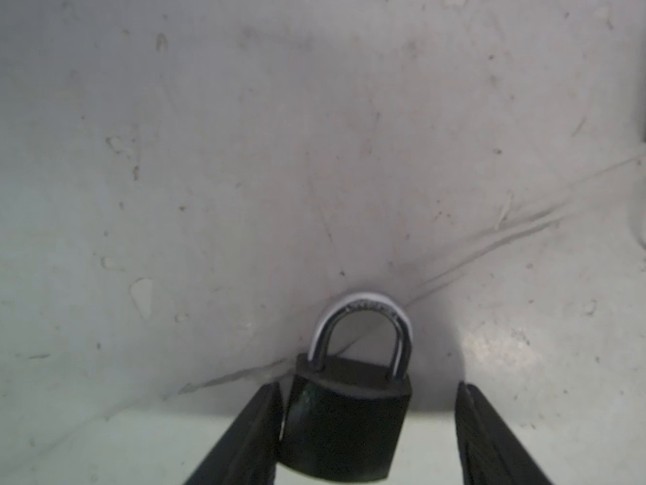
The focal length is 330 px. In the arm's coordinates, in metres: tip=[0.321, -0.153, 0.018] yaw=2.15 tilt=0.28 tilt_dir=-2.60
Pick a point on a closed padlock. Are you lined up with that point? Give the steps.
Closed padlock: at (347, 428)
Spot straight below the gripper: (369, 408)
Error right in the image ≈ -0.006 m
Error up in the image ≈ 0.002 m
Image right, in the arm's axes = (cos(yaw), sin(yaw)) = (cos(2.15), sin(2.15)) = (-0.547, 0.837)
Image up, in the arm's axes = (-sin(yaw), cos(yaw)) = (-0.837, -0.547)
Move = error right × image right + error up × image up = -0.006 × (-0.547, 0.837) + 0.002 × (-0.837, -0.547) = (0.002, -0.006) m
New position = tip + move = (0.321, -0.153) + (0.002, -0.006) = (0.323, -0.159) m
Length of the move = √(0.002² + (-0.006)²) = 0.006 m
Lined up (within 0.02 m)? 0.006 < 0.02, so yes
